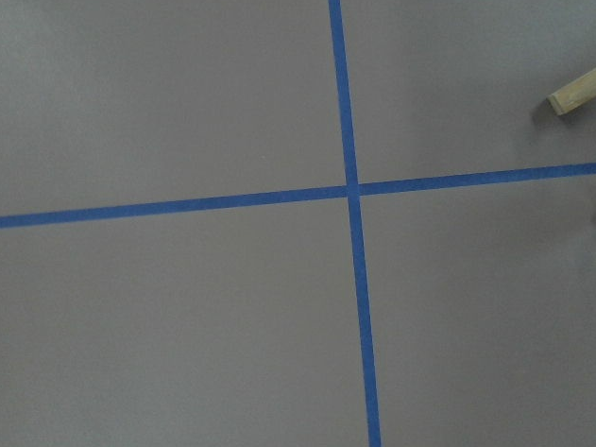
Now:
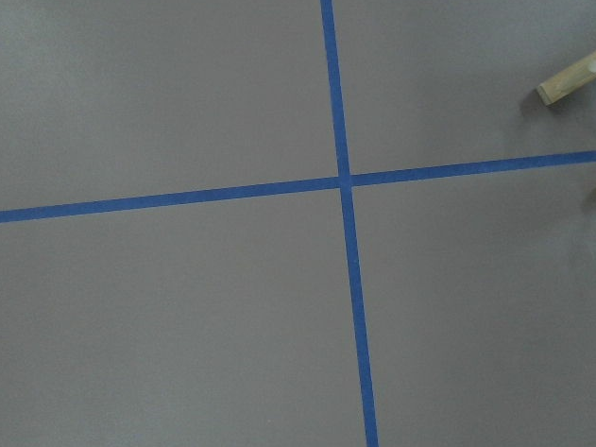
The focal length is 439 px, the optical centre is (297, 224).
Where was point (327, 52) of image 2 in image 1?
[335, 57]
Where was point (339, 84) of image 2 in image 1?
[348, 90]
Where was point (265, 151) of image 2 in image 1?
[271, 158]
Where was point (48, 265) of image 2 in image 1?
[46, 273]
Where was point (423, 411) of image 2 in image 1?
[429, 424]
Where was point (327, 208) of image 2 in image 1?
[334, 217]
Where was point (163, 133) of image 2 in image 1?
[166, 139]
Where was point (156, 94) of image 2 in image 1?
[158, 98]
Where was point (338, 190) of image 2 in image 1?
[346, 199]
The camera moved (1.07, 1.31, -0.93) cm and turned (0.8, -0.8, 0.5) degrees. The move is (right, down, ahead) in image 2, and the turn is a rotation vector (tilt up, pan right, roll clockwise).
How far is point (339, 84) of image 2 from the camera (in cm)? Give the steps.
Same point in image 1: (348, 90)
Lens distortion: small
With the camera's turn undone = (348, 90) rotated by (-0.8, 0.8, -0.5) degrees = (353, 96)
Parallax in x = 353 − 339 = 14 px
Pixels from centre = 353 − 297 = 56 px
Depth = (focal length × move right − pixels from centre × move ahead) / parallax = (439 × 1.07 − 56 × (-0.93)) / 14 = (469.73 − (-52.08)) / 14 = 521.81 / 14 = 37.3 cm
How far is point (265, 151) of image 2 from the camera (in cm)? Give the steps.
Same point in image 1: (271, 158)
Lens distortion: small
With the camera's turn undone = (271, 158) rotated by (-0.8, 0.8, -0.5) degrees = (277, 165)
Parallax in y = 165 − 151 = 14 px
Pixels from centre = 165 − 224 = -59 px
Depth = (focal length × move down − pixels from centre × move ahead) / parallax = (439 × 1.31 − (-59) × (-0.93)) / 14 = (575.09 − 54.87) / 14 = 520.22 / 14 = 37.2 cm
